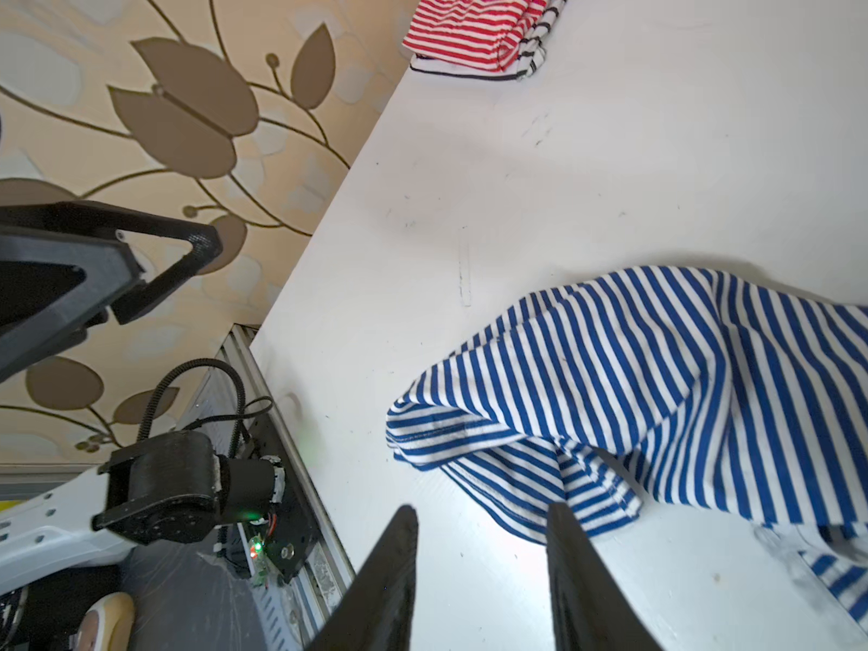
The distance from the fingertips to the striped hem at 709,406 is 15.5cm.
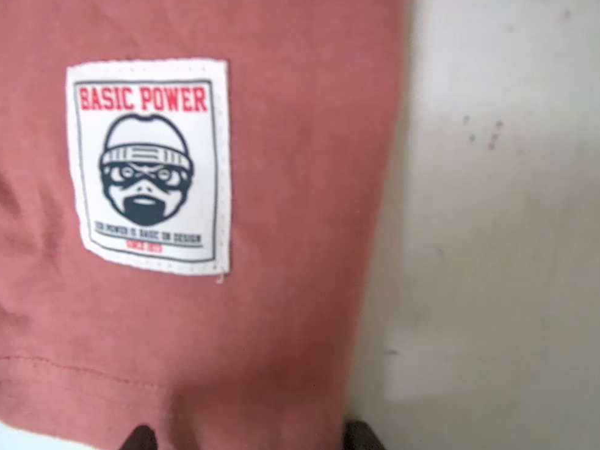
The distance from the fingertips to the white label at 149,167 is 6.4cm.
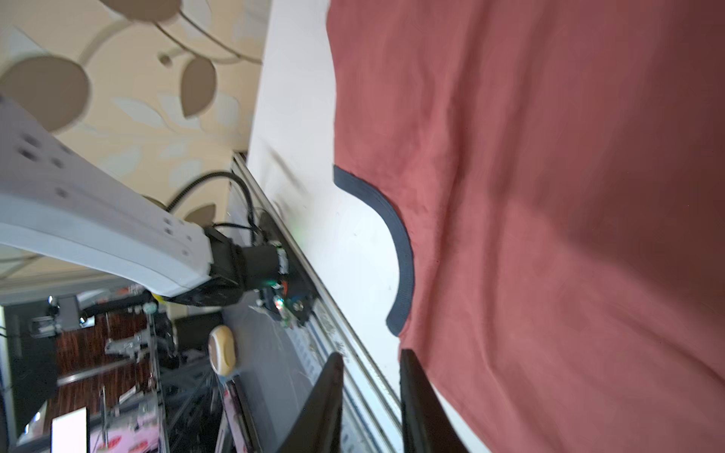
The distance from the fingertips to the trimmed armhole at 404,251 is 14.2cm.
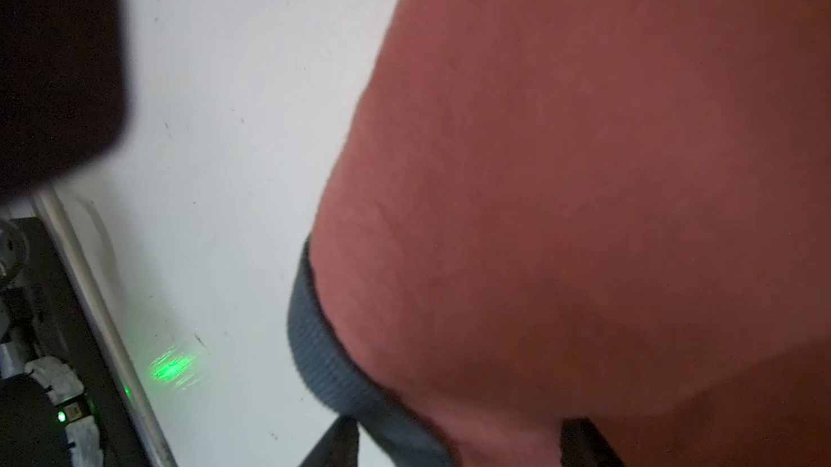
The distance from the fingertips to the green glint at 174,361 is 14.7cm.
